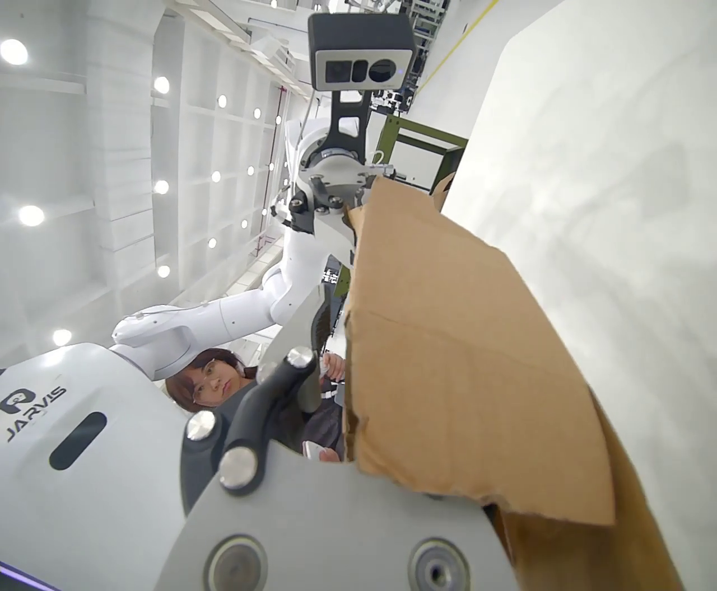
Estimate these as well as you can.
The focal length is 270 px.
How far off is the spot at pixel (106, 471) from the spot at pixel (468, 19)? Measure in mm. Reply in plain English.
Just about 3875 millimetres.
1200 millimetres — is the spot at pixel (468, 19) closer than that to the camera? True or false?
False.
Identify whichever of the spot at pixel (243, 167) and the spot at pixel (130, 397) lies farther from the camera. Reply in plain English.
The spot at pixel (243, 167) is farther.
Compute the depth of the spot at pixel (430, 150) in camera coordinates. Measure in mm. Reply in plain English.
It's roughly 957 millimetres from the lens.
